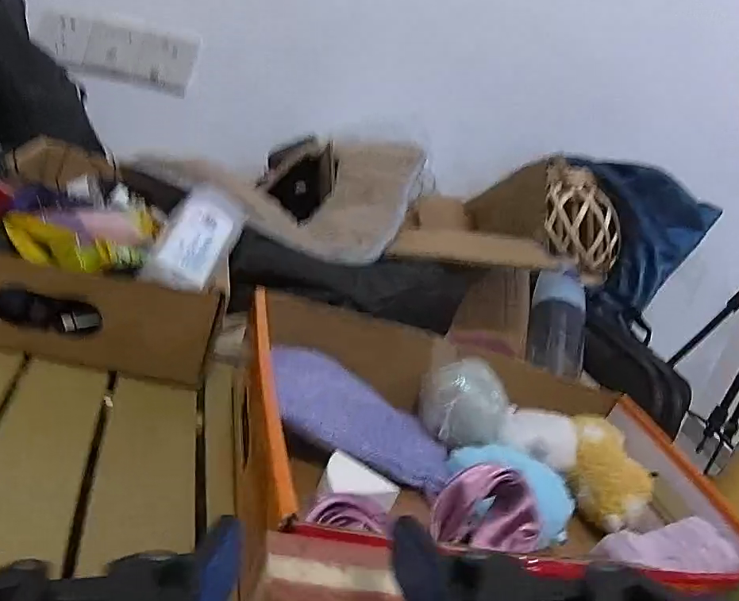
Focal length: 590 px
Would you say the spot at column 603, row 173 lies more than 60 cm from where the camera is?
yep
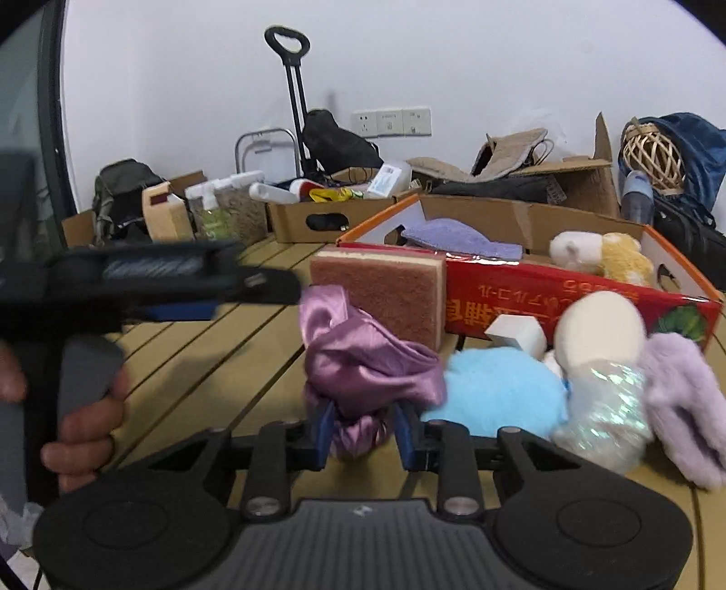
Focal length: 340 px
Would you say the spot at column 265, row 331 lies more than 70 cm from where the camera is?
nope
